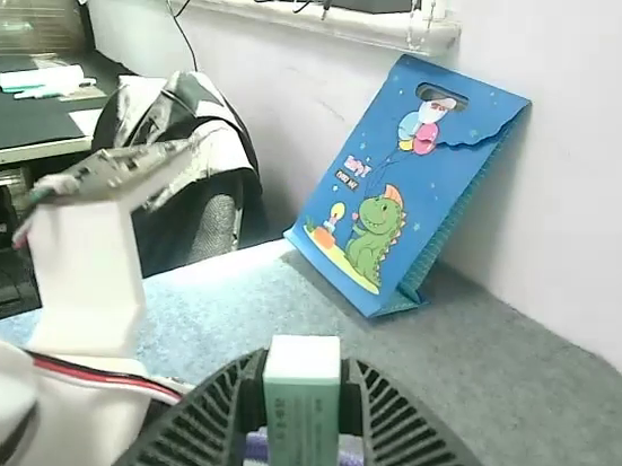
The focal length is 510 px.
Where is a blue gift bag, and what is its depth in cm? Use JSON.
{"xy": [378, 218], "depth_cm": 53.9}
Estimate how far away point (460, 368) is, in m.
0.477
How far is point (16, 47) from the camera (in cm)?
150.0
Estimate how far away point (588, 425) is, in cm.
42.5
